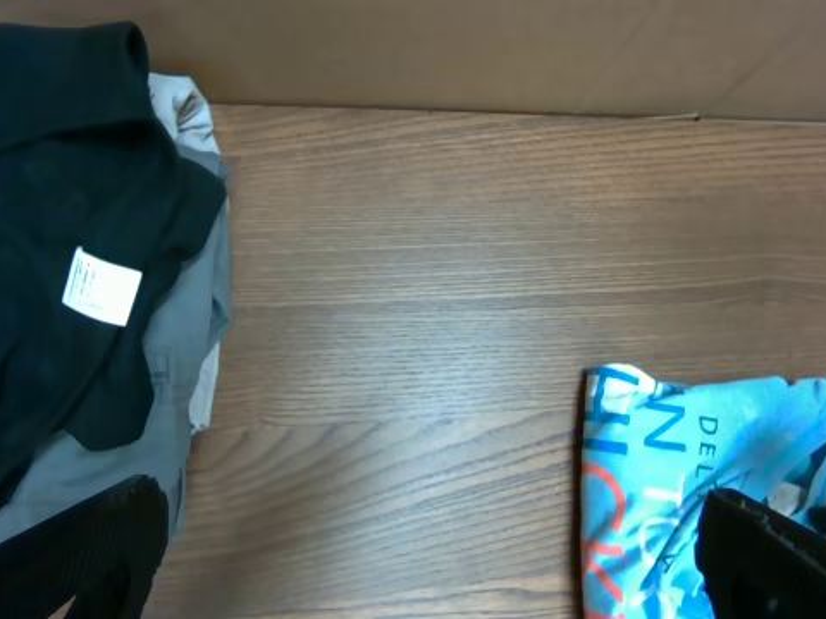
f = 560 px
Query: closer to the fingers: the black cloth at (38, 171) or the small white tag at (102, 282)
Answer in a sentence.
Result: The small white tag, it's closer.
